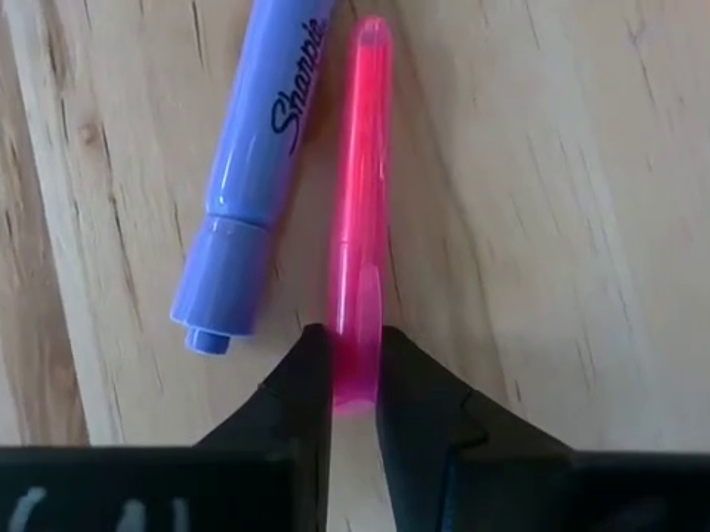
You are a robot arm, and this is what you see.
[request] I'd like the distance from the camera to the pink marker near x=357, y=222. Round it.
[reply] ~10 centimetres
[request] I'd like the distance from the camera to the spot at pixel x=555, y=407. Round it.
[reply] ~11 centimetres
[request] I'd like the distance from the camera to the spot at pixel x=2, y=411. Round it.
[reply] ~10 centimetres
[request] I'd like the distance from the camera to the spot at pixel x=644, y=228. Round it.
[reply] ~11 centimetres
